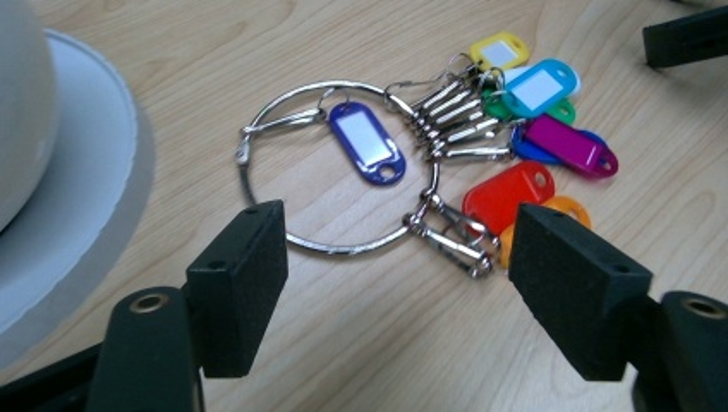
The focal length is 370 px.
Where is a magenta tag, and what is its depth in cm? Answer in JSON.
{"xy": [584, 155], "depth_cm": 16.6}
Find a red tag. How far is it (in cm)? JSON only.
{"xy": [522, 184], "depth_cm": 15.5}
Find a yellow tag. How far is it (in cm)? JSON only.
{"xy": [498, 50], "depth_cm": 19.6}
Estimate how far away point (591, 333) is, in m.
0.069
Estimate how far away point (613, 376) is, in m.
0.070
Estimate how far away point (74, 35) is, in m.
0.190
